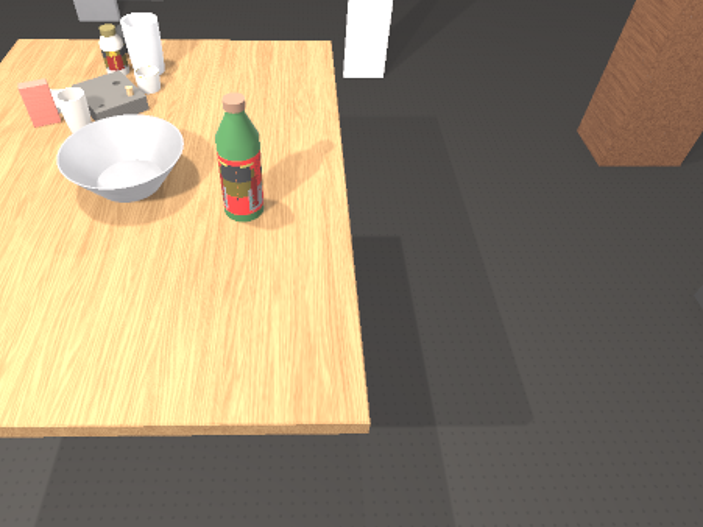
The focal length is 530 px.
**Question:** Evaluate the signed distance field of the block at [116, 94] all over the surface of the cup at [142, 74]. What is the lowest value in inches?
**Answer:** 0.5

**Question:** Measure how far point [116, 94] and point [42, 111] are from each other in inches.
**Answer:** 5.2

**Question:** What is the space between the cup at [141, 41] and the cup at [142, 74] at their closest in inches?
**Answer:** 0.7

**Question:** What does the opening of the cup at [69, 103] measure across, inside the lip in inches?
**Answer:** 1.7

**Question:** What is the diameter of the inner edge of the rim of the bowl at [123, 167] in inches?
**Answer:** 7.4

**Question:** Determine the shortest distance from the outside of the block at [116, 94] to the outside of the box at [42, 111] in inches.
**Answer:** 1.8

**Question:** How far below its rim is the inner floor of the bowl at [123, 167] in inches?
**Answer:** 2.4

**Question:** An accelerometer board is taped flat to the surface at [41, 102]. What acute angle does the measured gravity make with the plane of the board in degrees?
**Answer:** 0

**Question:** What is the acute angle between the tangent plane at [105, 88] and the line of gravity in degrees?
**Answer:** 90

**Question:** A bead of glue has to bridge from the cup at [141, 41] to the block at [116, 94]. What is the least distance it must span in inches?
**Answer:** 1.5

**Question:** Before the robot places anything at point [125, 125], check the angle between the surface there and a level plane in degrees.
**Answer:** 57

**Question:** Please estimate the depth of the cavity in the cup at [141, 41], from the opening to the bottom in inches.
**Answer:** 4.2

